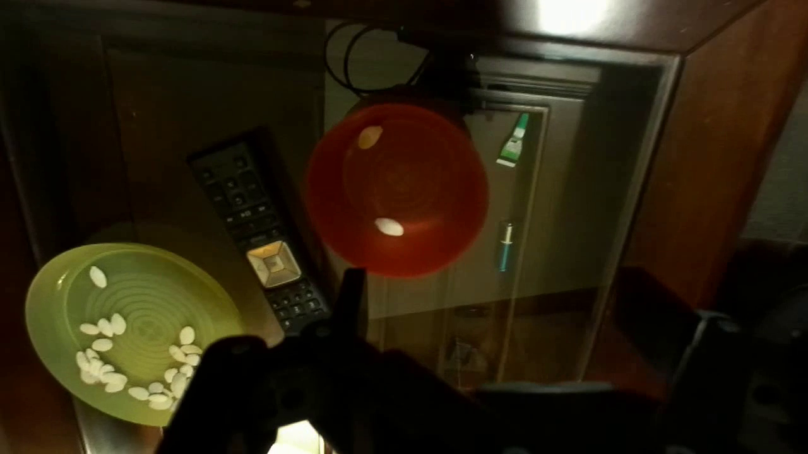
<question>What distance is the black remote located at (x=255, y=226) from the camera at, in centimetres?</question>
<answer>Roughly 33.6 centimetres from the viewpoint.</answer>
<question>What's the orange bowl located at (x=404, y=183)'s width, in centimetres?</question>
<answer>About 12.0 centimetres.</answer>
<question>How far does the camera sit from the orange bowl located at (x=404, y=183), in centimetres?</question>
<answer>The orange bowl located at (x=404, y=183) sits about 33.8 centimetres away.</answer>
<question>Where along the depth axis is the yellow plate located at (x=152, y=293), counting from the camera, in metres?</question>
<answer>0.391 metres from the camera.</answer>
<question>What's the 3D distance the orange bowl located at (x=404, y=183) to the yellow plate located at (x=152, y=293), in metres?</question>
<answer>Looks like 0.236 metres.</answer>
